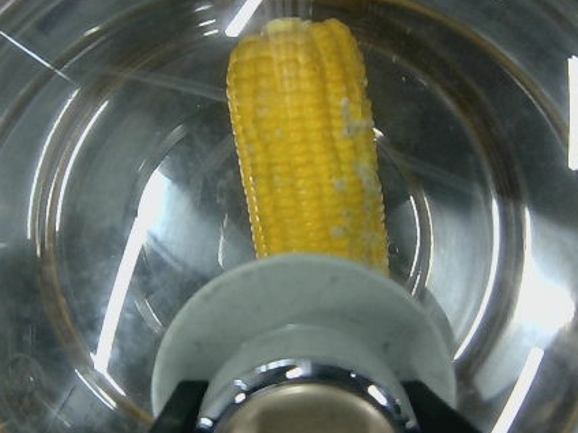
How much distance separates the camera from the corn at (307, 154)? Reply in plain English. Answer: Somewhere near 21.8 cm.
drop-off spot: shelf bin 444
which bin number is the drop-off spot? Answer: bin 444
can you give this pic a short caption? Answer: gripper over corn in a shiny metal basin
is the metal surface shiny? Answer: yes, it's shiny
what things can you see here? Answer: a corn cob, a shiny metal bowl or sink, a pale rounded gripper part
